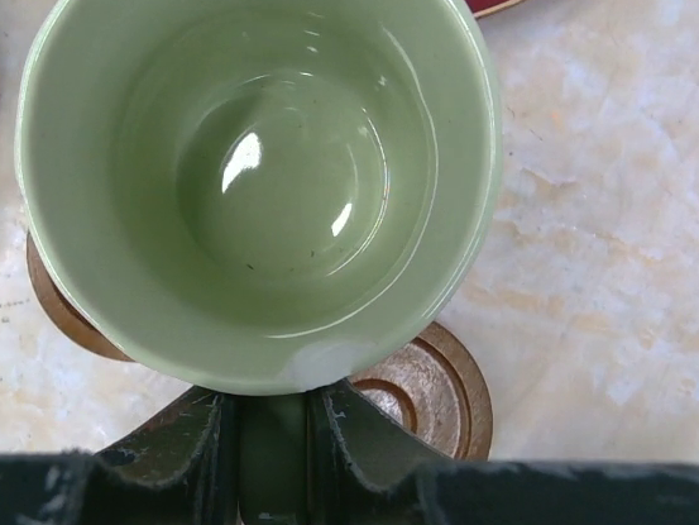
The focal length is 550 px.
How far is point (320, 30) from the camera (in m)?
0.120
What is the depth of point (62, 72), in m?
0.099
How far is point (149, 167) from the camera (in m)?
0.128
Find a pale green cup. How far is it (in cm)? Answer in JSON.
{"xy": [259, 120], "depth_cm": 13.8}
